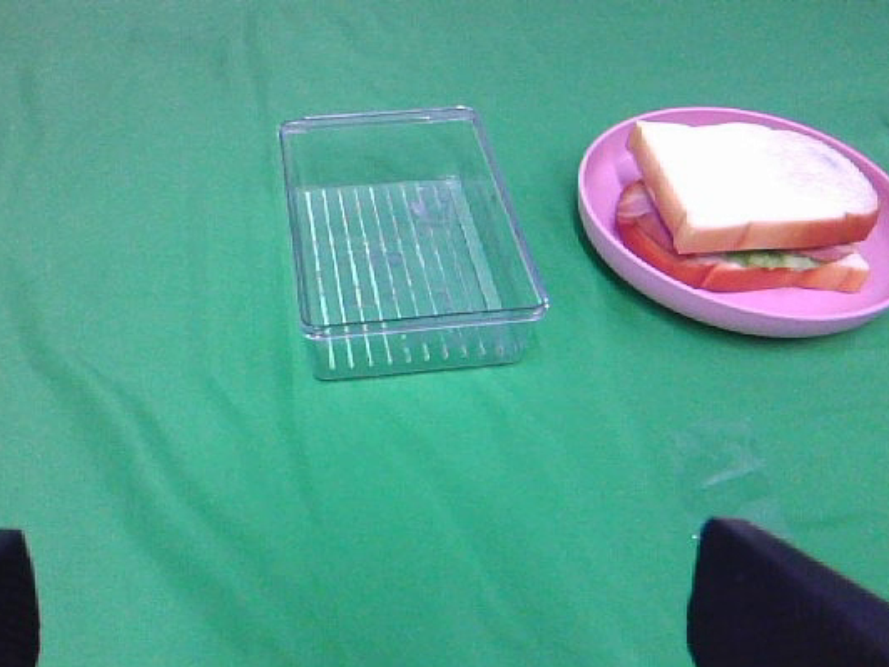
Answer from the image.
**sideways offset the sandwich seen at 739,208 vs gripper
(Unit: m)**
Something like 0.224 m right.

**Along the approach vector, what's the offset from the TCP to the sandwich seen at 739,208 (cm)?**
Approx. 37.8 cm.

